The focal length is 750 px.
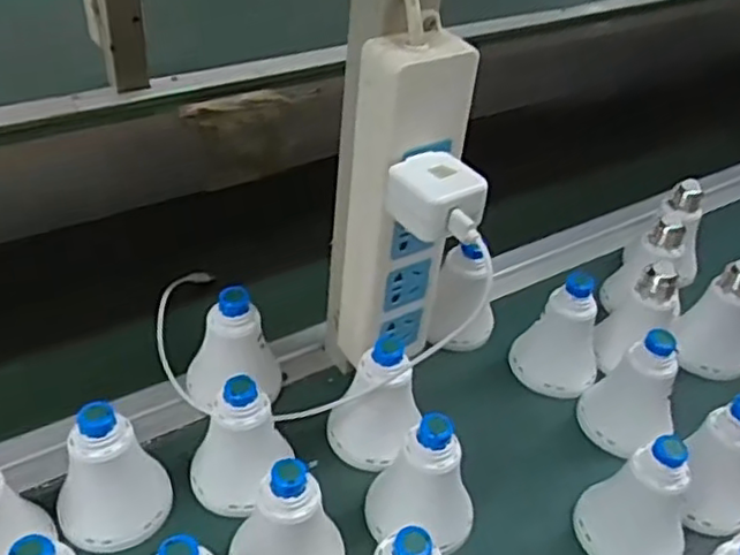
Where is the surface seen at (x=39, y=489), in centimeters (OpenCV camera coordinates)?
(-19.8, 12.7, 45.1)

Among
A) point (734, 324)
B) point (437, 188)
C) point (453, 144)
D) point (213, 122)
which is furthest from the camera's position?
point (213, 122)

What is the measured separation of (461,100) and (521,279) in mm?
396

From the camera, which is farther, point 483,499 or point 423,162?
point 483,499

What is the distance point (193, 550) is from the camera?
1.155 feet

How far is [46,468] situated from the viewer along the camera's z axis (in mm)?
476

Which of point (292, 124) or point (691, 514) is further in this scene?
point (292, 124)

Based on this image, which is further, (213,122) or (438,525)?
(213,122)

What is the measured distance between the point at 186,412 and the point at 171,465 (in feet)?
0.137

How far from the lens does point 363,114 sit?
40.6cm

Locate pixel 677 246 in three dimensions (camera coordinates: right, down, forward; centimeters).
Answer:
(25.1, -2.5, 61.6)

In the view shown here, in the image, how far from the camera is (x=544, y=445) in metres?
0.536

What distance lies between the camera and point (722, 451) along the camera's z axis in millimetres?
467

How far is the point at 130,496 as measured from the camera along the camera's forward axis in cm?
43.5

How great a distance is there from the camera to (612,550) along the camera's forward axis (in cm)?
44.9

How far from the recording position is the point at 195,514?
45.7cm

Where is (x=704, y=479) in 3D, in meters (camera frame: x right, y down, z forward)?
(0.211, 0.127, 0.475)

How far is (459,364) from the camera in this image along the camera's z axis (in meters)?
0.589

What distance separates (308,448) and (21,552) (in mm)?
198

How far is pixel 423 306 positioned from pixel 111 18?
0.547 metres

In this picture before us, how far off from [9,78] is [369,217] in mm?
803

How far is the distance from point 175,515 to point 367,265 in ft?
0.626

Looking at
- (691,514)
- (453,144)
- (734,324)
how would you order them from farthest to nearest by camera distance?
(734,324), (691,514), (453,144)
